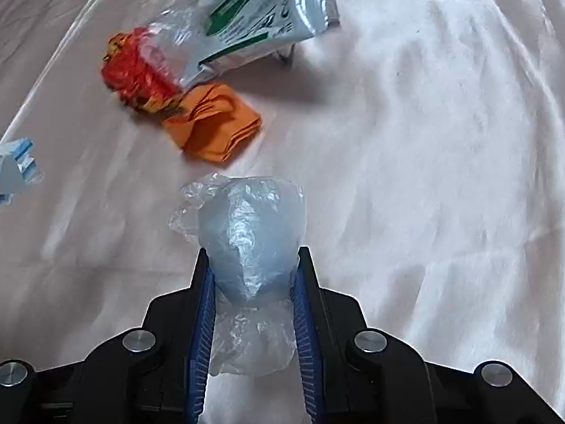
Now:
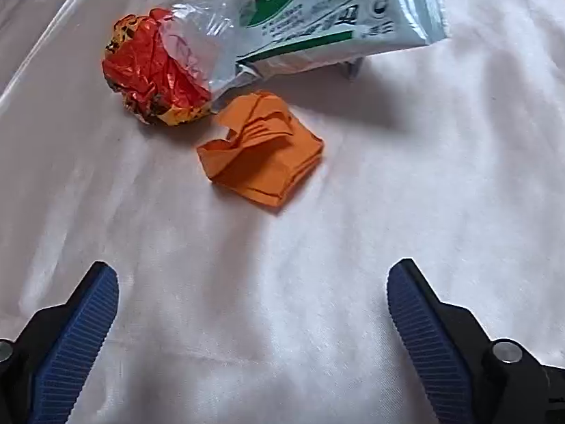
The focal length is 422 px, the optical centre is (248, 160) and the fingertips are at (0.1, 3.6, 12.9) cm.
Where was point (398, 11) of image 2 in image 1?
[295, 15]
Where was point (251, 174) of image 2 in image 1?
[207, 142]
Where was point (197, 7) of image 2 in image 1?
[166, 24]
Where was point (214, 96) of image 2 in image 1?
[184, 90]
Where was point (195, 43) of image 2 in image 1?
[168, 51]
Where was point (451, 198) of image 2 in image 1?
[358, 151]
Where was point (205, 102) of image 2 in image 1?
[176, 94]
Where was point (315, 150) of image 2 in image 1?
[252, 121]
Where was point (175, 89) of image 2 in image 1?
[152, 85]
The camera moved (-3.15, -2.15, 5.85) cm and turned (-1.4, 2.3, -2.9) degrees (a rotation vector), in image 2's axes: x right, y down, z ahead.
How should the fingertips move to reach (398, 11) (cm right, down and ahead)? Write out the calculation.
Same point in image 1: (295, 15)
Lens distortion: too large to triangulate
Depth ≈ 12.4 cm
Right of the camera ≈ 4.8 cm
Down from the camera ≈ -4.8 cm
Offset = (right, down, depth) − fingertips = (4.8, -4.8, 12.4) − (0.1, 3.6, 12.9) = (4.7, -8.4, -0.5) cm
Between the fingers? no
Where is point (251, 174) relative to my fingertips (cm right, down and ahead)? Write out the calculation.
Same point in image 1: (207, 142)
Lens distortion: small
Without the rotation = (207, 142) rotated by (1.4, -2.3, 2.9) degrees = (191, 129)
Disparity in x = 191 − 251 = -60 px
Pixels from centre = 191 − 248 = -57 px
Depth = (focal length × move right − pixels from centre × move ahead) ÷ disparity = (422 × (-3.15) − (-57) × 5.85) ÷ (-60) = (-1329.3 − (-333.45)) ÷ (-60) = -995.85 ÷ (-60) = 16.6 cm
Right of the camera = (x − centre x) × depth ÷ focal length = (251 − 248) × 16.6 ÷ 422 = 0.1 cm
Down from the camera = (y − centre y) × depth ÷ focal length = (174 − 160) × 16.6 ÷ 422 = 0.6 cm
Offset = (right, down, depth) − fingertips = (0.1, 0.6, 16.6) − (0.1, 3.6, 12.9) = (0.0, -3.0, 3.7) cm
Between the fingers? no
